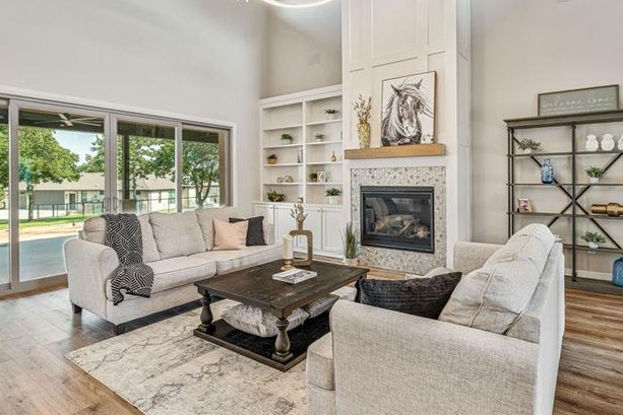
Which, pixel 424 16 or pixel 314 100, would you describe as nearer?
pixel 424 16

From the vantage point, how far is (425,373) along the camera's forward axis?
5.04ft

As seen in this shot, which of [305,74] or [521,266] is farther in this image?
[305,74]

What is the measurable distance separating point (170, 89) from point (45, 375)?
14.1 ft

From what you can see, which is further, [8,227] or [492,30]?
[492,30]

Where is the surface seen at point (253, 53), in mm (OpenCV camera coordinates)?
(-1122, -2972, 6990)

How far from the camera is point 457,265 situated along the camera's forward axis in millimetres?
3256

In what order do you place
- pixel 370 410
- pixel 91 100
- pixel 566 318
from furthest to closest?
pixel 91 100 > pixel 566 318 > pixel 370 410

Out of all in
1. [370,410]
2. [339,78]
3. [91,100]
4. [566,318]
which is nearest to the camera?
[370,410]

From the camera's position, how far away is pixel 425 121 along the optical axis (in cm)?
495

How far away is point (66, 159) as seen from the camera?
4540mm

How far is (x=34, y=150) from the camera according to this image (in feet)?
13.9

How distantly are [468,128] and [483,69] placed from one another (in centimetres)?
85

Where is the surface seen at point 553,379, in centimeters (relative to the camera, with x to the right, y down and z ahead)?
(129, 92, 220)

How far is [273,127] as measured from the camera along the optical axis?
7.11 m

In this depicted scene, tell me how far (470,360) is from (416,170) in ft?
12.8

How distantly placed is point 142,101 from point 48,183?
1.66 metres

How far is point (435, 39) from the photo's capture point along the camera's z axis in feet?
15.9

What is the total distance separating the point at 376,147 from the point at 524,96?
196cm

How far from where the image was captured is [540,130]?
16.2 ft

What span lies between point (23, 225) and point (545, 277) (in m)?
5.04

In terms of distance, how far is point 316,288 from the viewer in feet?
9.38

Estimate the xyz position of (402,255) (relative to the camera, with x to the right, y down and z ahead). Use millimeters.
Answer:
(1226, 630, 5314)
